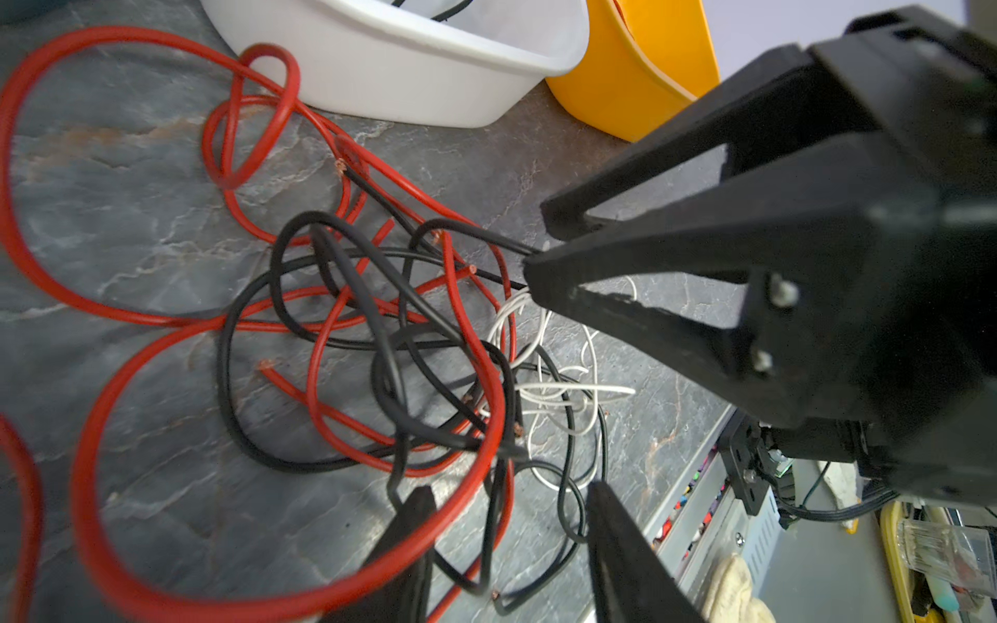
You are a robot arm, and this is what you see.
Tell me whether the white oval plastic bin at pixel (392, 66) is left or right of the end effector. Answer in a sentence. Answer: The side of the gripper that the white oval plastic bin at pixel (392, 66) is on is the left.
How far is it, along the gripper's heading, from the fingertips to the white oval plastic bin at pixel (392, 66)? Answer in a sentence. Answer: The forward offset of the white oval plastic bin at pixel (392, 66) from the gripper's fingertips along the gripper's pointing direction is 0.087 m.
Does the yellow bin at pixel (645, 70) lie on the left-hand or right-hand side of the gripper? Answer in a sentence. Answer: The side of the gripper that the yellow bin at pixel (645, 70) is on is the right.
How far away does the yellow bin at pixel (645, 70) sit from the point where this was shot? Answer in a sentence. Answer: Measured from the camera, the yellow bin at pixel (645, 70) is 0.209 m away.
